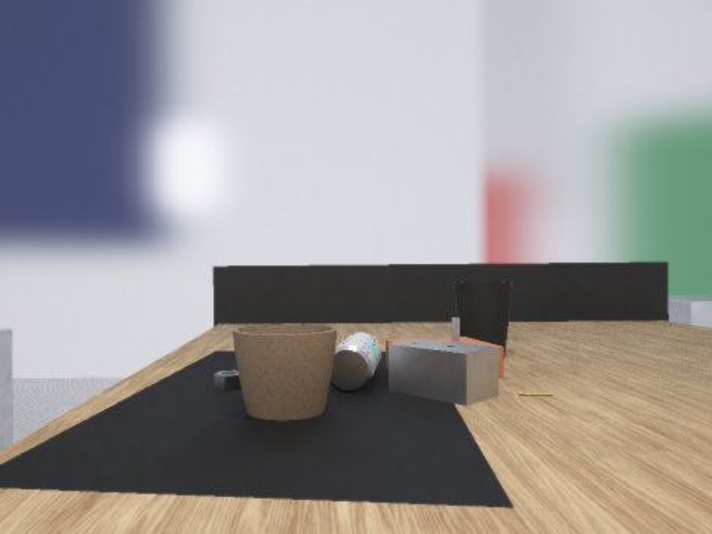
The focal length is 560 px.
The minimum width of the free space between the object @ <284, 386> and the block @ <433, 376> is 3.5 in.
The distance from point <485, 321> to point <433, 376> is 10.7 in.
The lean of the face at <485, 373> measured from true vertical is 0°.
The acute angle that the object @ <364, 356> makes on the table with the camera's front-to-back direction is 7°.
